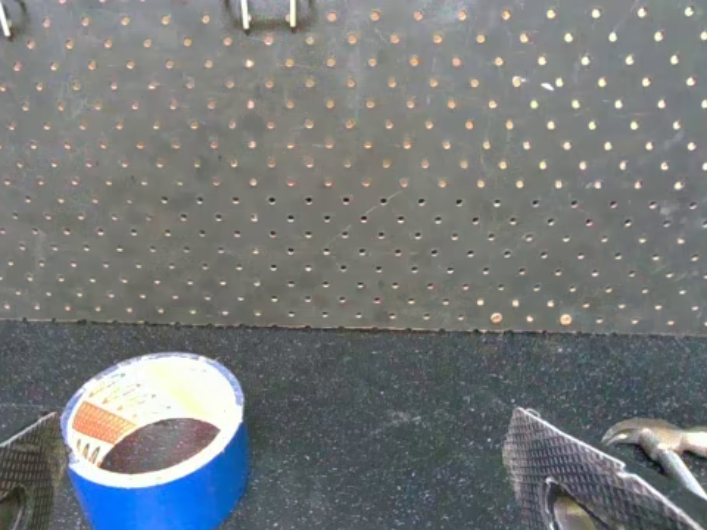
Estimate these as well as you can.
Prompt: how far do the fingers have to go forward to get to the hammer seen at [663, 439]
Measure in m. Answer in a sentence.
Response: Ignoring sideways offset, the hammer seen at [663, 439] is ahead of the fingertips along the approach axis by 0.120 meters.

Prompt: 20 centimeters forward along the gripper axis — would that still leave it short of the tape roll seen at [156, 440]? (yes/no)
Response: no

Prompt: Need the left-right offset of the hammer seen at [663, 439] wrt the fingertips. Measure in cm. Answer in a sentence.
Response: Lining my fingers up with the hammer seen at [663, 439] takes a sideways move of 20.7 centimeters to the right.

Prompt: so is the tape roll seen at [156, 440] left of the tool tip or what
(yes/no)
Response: yes

